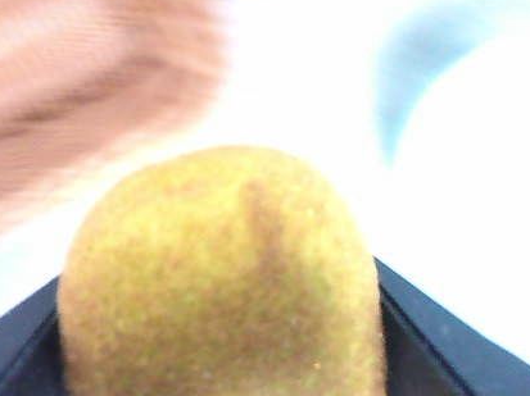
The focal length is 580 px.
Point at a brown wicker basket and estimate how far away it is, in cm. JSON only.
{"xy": [14, 30], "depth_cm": 26.1}
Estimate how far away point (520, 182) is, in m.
0.303
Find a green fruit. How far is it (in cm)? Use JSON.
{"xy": [220, 314], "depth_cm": 8.2}
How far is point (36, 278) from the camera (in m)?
0.289
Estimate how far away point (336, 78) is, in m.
0.288
